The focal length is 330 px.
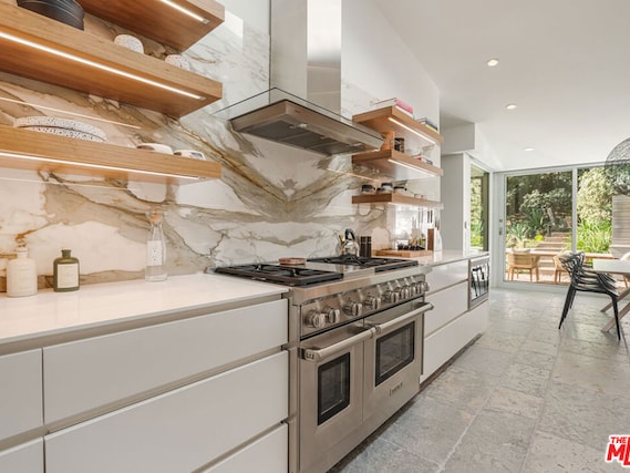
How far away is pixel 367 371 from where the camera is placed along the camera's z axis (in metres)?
1.68

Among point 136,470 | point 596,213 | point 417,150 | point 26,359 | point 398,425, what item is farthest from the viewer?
point 596,213

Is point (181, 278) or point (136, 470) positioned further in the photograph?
point (181, 278)

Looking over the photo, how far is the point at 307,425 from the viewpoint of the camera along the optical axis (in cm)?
137

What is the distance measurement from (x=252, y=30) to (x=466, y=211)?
444 cm

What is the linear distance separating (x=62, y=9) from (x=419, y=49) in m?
3.22

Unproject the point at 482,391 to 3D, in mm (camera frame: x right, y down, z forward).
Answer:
(1195, 1110, 2423)

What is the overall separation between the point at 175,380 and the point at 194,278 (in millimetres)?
650

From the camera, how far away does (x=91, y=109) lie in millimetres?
1343

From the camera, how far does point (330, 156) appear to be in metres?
2.49

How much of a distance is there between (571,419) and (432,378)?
0.84 m

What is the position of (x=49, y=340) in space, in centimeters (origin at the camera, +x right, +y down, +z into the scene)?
(-61, 24, 75)

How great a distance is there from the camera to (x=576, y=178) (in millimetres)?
6384

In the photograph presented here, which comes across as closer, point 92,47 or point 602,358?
point 92,47

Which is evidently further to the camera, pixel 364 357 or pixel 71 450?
pixel 364 357

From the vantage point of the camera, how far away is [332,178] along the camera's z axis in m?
2.57

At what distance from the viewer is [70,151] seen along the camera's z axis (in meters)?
1.02

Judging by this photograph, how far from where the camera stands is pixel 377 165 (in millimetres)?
2797

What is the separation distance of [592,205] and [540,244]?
106 centimetres

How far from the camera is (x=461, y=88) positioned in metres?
4.09

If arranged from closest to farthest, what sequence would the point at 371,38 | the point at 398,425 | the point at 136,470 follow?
the point at 136,470
the point at 398,425
the point at 371,38

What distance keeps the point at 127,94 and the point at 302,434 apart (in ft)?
5.15

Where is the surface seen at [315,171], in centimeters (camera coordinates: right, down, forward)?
(0, -47, 241)
